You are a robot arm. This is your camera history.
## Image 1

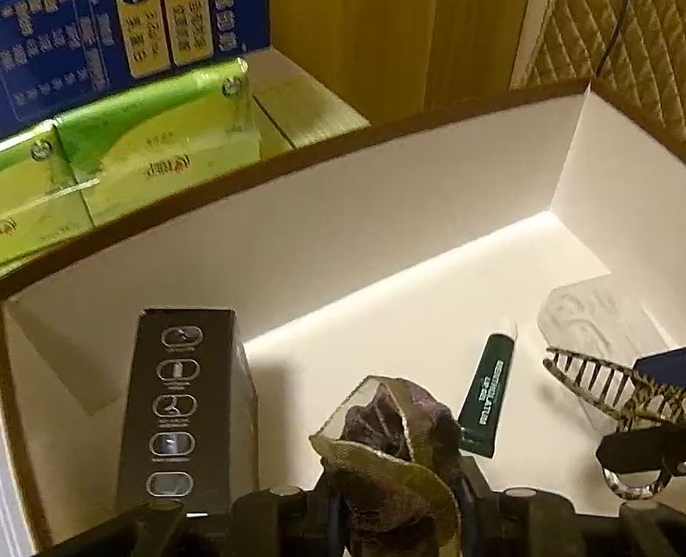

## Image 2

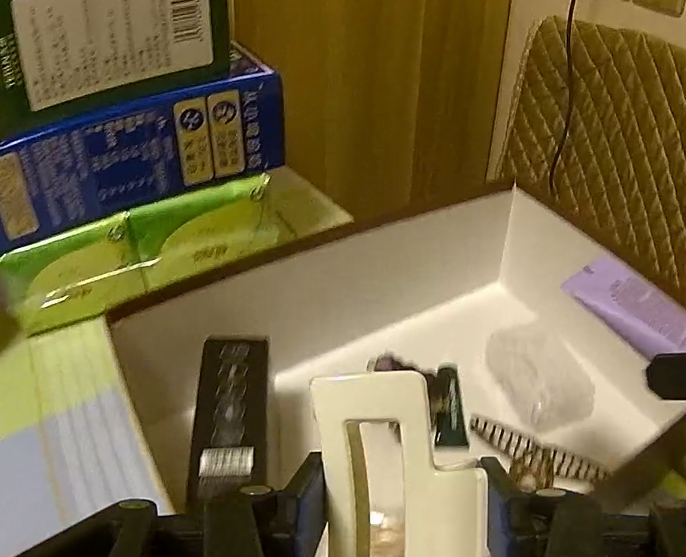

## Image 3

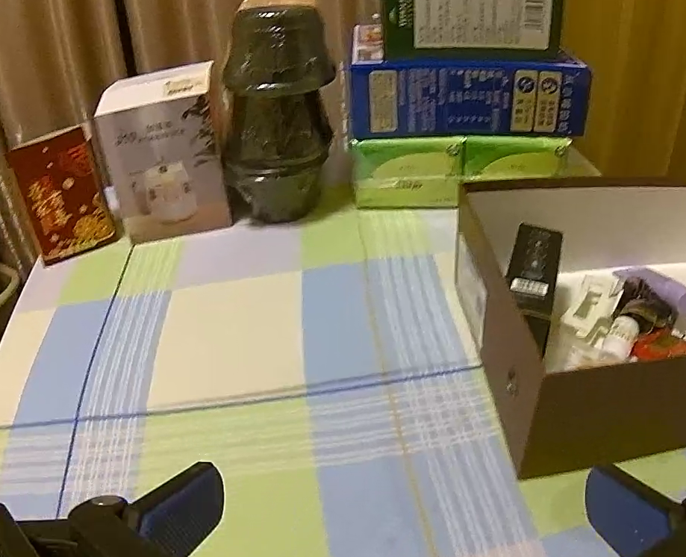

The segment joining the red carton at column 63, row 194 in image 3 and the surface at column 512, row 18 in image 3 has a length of 53.9 centimetres.
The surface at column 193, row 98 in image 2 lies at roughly 42.1 centimetres from the camera.
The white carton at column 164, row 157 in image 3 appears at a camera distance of 60.1 centimetres.
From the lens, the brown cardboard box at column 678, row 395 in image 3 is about 32.7 centimetres away.
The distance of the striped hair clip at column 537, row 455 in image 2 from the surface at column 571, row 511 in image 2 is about 27.6 centimetres.
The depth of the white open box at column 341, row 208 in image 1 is 27.4 centimetres.
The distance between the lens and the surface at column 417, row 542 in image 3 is 34.3 centimetres.
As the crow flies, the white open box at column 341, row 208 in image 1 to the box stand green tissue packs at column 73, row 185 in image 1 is 19.1 centimetres.
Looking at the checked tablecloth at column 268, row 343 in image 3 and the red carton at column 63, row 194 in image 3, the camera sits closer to the checked tablecloth.
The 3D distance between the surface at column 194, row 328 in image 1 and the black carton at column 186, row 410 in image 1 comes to 3.8 centimetres.
